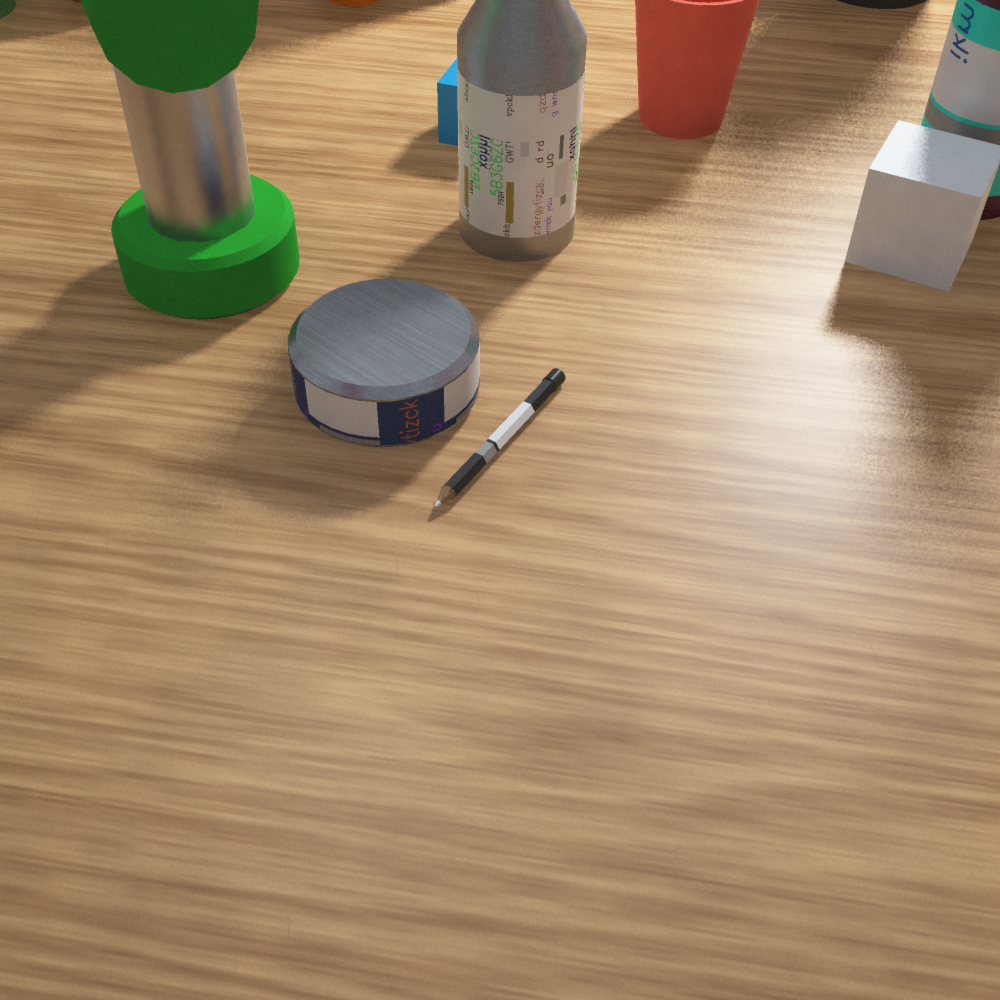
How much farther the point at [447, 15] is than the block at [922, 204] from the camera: 0.241 m.
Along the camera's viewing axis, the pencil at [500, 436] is 0.522 m out.
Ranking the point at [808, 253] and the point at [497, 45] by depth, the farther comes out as the point at [808, 253].
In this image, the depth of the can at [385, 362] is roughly 0.513 m.
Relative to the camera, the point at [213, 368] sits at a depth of 0.563 m.
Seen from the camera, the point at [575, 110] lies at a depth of 0.581 m.
